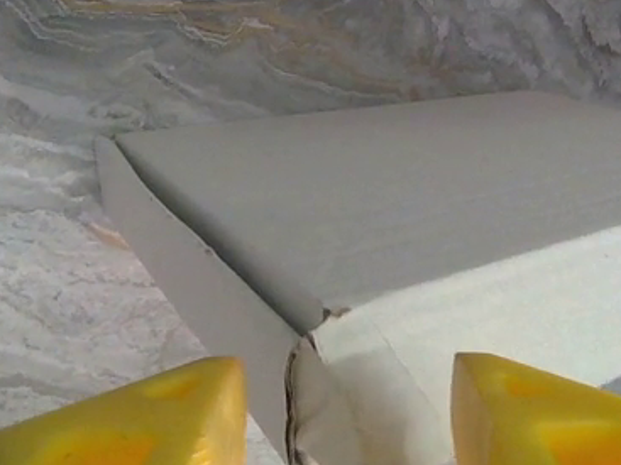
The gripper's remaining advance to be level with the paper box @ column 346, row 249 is 0.038 m.
